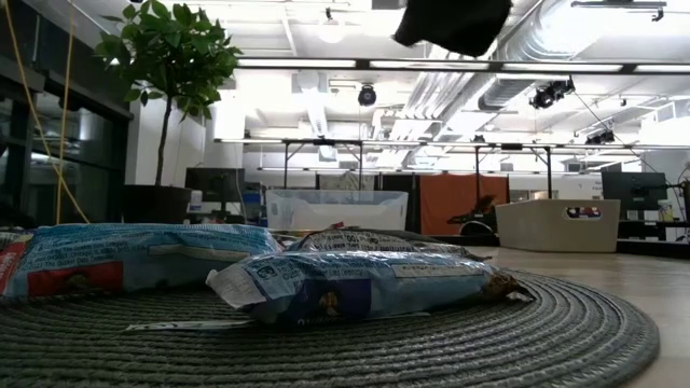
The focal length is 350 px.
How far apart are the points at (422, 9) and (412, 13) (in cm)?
0.6
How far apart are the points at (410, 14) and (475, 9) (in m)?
0.036
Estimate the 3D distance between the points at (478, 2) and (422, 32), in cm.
3.7
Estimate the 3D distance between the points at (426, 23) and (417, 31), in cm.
0.7
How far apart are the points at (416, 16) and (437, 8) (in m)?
0.012
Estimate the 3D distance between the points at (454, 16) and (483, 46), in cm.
8.0
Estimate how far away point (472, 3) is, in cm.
17.1
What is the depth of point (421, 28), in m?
0.162
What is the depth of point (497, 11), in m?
0.193
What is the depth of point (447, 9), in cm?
16.8
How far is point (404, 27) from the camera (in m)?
0.163
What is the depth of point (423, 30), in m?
0.162
